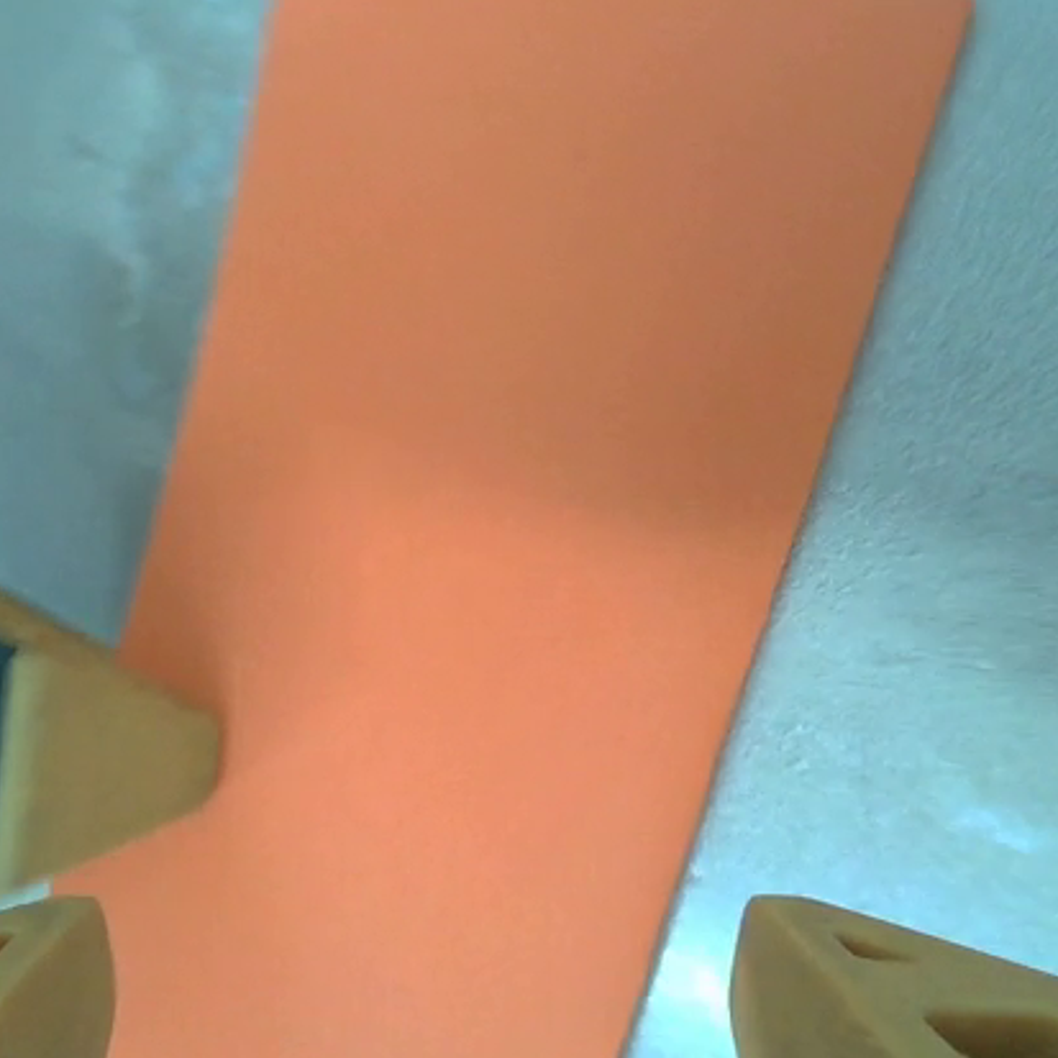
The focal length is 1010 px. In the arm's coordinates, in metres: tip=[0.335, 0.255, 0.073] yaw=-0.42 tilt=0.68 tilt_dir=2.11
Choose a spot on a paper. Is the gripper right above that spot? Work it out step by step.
Paper: at (552, 459)
Going straight down, the gripper lands at: (667, 781)
Gap right in the picture ≈ -0.019 m
Gap up in the picture ≈ 0.046 m
Picture right, in the arm's axes = (cos(yaw), sin(yaw)) = (cos(-0.42), sin(-0.42)) = (0.913, -0.408)
Picture up, in the arm's axes = (-sin(yaw), cos(yaw)) = (0.408, 0.913)
Move = gap right · picture right + gap up · picture up = -0.019 · (0.913, -0.408) + 0.046 · (0.408, 0.913) = (0.001, 0.050) m
Target = tip + move = (0.335, 0.255) + (0.001, 0.050) = (0.336, 0.305) m
Length of the move = √(0.001² + 0.050²) = 0.050 m
Lined up (within 0.02 m)? 0.050 ≥ 0.02, so no
